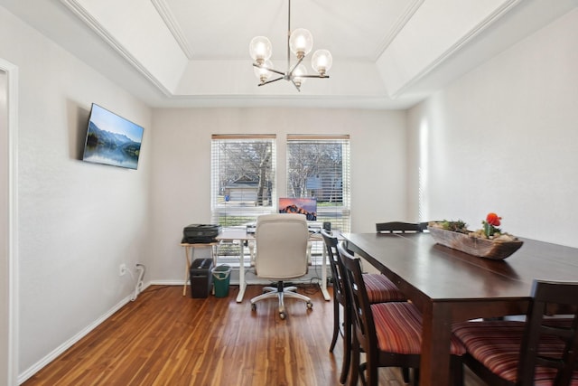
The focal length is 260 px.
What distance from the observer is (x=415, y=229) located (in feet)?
7.66

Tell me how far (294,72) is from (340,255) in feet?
4.68

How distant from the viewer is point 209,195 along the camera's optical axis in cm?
353

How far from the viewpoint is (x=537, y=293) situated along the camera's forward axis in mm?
837

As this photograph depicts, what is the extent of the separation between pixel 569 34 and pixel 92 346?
415cm

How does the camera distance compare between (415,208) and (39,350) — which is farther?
(415,208)

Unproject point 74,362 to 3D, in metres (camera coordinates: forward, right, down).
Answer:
(1.92, -1.61, 1.27)

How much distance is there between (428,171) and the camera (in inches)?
123

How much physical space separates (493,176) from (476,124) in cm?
52

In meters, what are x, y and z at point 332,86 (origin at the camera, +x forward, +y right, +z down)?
(3.08, 0.53, -1.28)

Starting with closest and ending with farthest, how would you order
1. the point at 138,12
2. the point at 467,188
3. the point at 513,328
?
1. the point at 513,328
2. the point at 138,12
3. the point at 467,188

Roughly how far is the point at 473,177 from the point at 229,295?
2.96 m

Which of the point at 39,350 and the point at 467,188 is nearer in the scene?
the point at 39,350

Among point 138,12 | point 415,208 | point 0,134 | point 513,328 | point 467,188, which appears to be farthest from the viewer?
point 415,208

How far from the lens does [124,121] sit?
2.66 metres

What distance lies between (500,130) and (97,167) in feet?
11.9

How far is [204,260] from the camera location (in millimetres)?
3281

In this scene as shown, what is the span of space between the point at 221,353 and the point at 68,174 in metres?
1.92

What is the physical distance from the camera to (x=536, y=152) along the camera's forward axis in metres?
1.85

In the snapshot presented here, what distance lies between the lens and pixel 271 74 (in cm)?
277

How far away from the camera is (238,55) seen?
9.55 ft

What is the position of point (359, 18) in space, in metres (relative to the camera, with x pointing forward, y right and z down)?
(2.32, 0.64, -1.58)

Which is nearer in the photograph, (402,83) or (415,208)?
(402,83)
